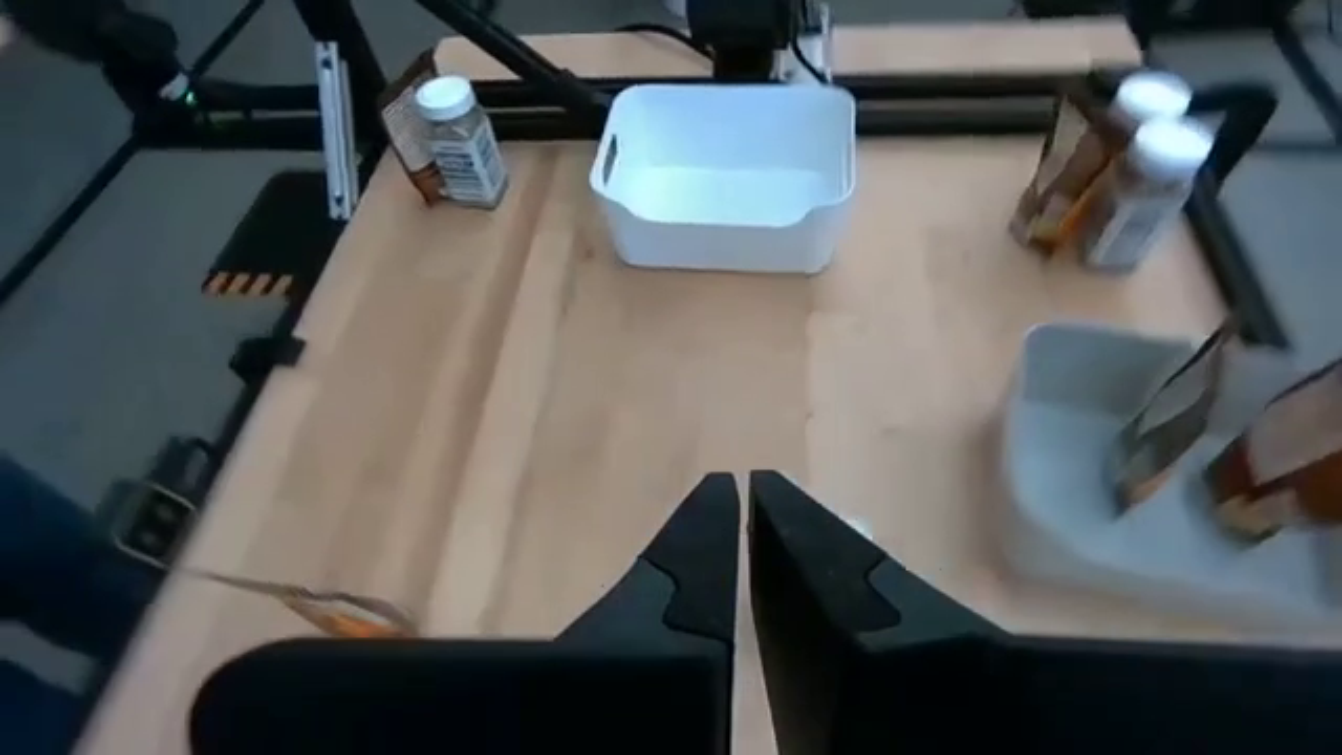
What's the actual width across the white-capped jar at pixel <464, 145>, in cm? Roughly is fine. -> 5 centimetres
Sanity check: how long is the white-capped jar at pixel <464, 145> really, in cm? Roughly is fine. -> 11 centimetres
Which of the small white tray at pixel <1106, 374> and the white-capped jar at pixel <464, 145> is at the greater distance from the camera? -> the white-capped jar
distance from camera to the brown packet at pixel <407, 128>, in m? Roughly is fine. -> 0.56 metres
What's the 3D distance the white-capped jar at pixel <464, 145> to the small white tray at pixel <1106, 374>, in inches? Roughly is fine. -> 20 inches
